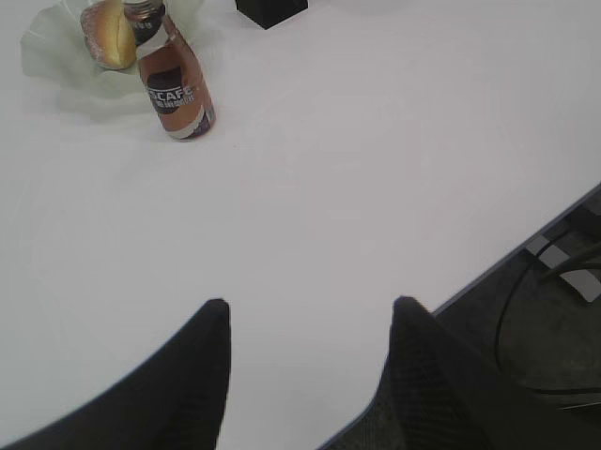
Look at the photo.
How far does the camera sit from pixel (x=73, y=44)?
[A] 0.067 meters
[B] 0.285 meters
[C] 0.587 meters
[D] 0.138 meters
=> C
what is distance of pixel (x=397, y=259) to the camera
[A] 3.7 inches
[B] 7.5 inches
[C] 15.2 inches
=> C
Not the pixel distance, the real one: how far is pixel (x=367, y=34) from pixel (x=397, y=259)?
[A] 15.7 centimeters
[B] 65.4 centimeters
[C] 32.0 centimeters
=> C
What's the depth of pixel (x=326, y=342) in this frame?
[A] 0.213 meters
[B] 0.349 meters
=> B
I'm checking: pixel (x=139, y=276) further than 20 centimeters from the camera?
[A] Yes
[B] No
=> A
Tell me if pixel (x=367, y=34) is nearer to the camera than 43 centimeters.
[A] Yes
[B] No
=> B
